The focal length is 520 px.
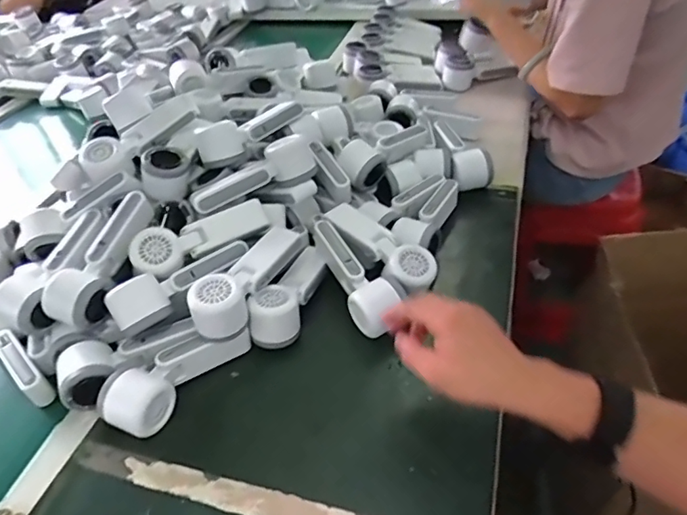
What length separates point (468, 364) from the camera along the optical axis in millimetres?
434

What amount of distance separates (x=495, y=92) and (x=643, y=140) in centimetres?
29.2

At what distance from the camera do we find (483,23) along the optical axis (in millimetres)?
978

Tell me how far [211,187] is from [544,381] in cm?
44.9

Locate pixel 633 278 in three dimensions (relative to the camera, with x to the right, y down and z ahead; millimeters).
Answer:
(586, 42, 1048)

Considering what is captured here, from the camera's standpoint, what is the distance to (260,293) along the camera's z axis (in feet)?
1.928

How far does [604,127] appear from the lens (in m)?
0.965

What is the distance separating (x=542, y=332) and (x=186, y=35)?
1167mm

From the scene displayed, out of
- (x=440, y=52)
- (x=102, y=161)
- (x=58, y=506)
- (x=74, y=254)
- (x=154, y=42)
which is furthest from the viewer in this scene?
(x=154, y=42)

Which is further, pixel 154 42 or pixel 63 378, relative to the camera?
pixel 154 42

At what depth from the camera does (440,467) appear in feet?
1.800

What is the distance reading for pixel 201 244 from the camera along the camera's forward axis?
62.6 centimetres

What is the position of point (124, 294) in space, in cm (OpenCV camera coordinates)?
(-23.8, 4.0, 56.3)

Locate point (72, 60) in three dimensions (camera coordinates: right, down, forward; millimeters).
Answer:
(-643, -467, 1231)

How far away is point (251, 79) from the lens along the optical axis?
2.866ft

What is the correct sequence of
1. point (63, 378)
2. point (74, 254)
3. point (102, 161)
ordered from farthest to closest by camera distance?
point (102, 161) > point (74, 254) > point (63, 378)

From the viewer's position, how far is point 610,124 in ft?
3.134

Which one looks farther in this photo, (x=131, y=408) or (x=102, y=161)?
(x=102, y=161)

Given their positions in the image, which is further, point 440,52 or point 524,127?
point 440,52

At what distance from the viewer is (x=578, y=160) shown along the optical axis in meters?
1.033

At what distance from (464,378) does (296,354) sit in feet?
0.765

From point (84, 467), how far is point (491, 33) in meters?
0.955

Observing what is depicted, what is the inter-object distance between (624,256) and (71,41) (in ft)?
4.480
